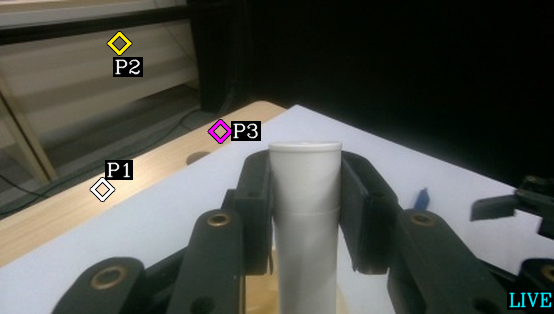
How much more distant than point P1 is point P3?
14.4 centimeters

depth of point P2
135.6 centimeters

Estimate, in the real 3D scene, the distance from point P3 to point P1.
22.5 centimeters

